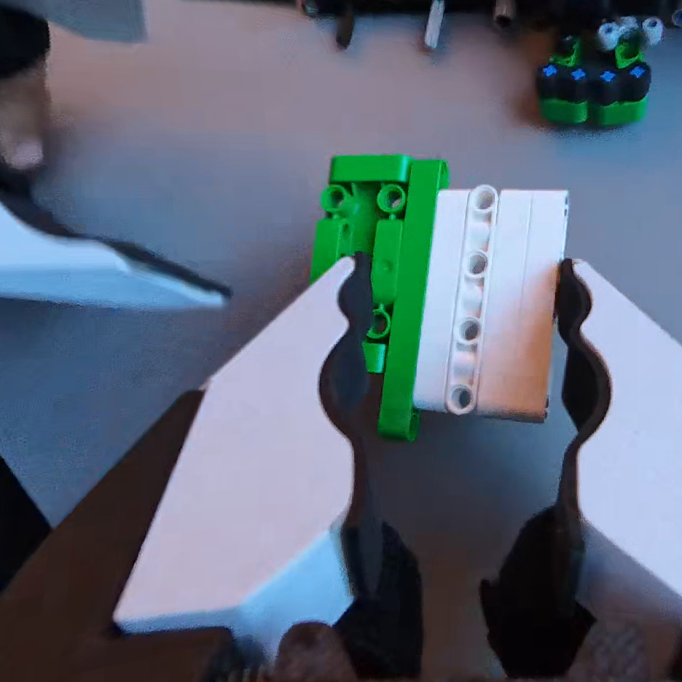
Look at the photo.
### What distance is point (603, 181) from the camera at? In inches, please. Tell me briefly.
The z-distance from the camera to point (603, 181) is 6.4 in.

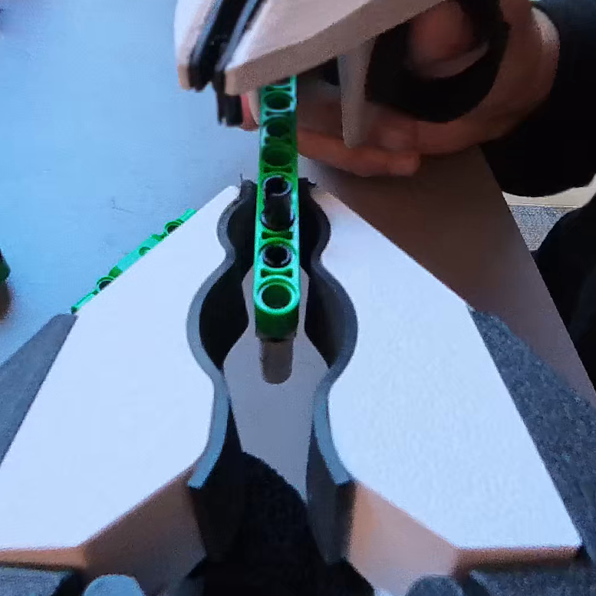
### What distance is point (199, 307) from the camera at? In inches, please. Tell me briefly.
The z-distance from the camera to point (199, 307) is 3.8 in.

